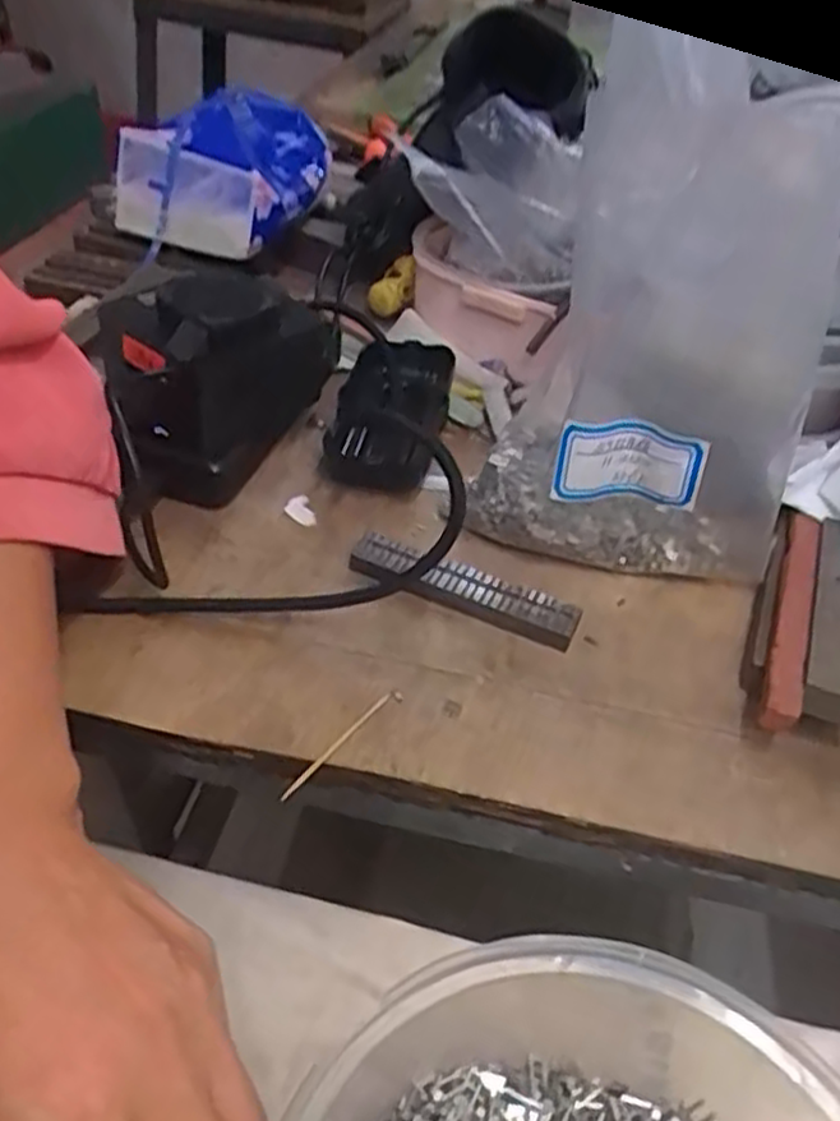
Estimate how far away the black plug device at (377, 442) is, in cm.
43.9
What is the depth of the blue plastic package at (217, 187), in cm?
54.1
